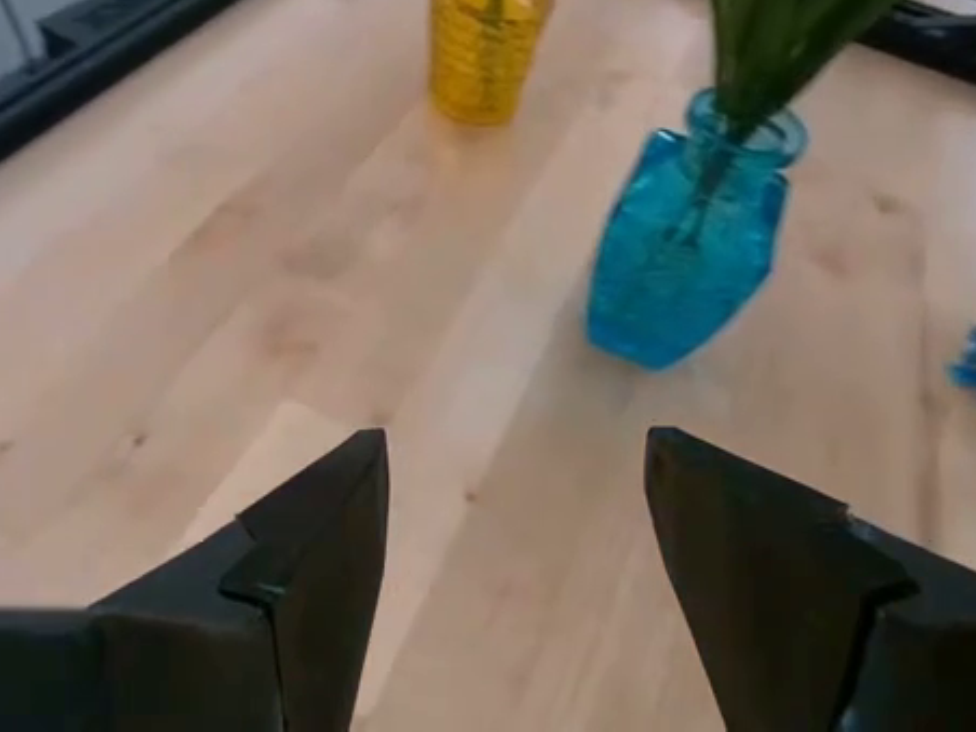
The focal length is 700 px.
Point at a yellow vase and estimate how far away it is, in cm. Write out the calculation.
Location: (480, 35)
Edges: (431, 39), (539, 41)
Apparent size = √((539 − 431)² + (41 − 39)²) = 108 px
Physical size ≈ 6.6 cm
Depth = focal length × physical size ÷ apparent size = 700 × 6.6 ÷ 108 = 42.8 cm
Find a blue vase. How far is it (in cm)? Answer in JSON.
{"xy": [683, 258], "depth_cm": 29.2}
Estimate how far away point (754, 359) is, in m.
0.37
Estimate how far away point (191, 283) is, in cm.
34.5
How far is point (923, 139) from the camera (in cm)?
52.2
